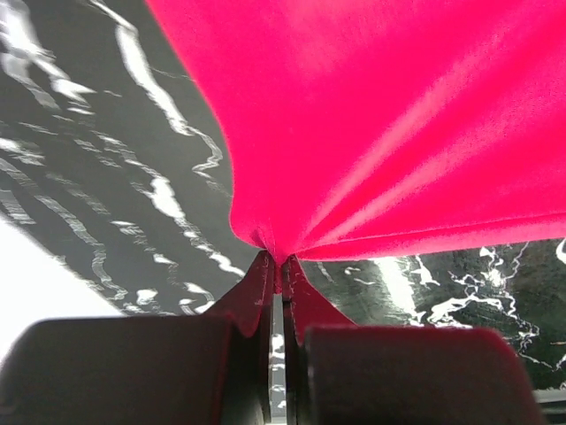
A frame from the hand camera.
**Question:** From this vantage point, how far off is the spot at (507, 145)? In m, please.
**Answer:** 0.126 meters.

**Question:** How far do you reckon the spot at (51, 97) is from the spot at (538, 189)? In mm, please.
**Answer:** 214 millimeters.

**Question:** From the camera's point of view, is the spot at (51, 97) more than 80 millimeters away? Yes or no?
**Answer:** Yes.

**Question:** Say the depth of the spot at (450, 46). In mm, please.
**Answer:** 116 millimeters.

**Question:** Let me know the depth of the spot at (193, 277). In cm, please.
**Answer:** 23.9 centimeters.

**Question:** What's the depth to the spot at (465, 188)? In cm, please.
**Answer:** 13.5 centimeters.

